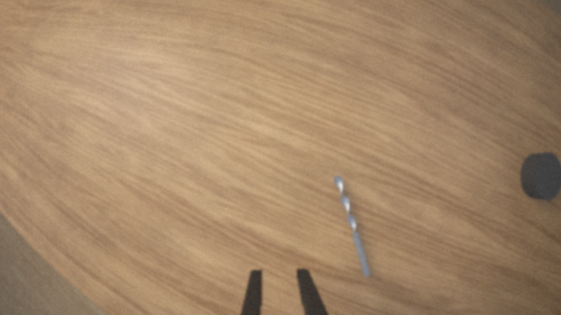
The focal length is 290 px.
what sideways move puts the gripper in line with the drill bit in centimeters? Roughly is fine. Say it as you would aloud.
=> Right six centimetres
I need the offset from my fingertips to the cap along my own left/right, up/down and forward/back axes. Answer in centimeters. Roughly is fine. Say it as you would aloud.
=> Right twenty-two centimetres; up six centimetres; back zero centimetres
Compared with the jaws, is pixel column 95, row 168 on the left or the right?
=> Left
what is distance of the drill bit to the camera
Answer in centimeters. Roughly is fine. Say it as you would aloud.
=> Twenty centimetres
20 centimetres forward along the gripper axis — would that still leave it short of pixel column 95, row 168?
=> Nope
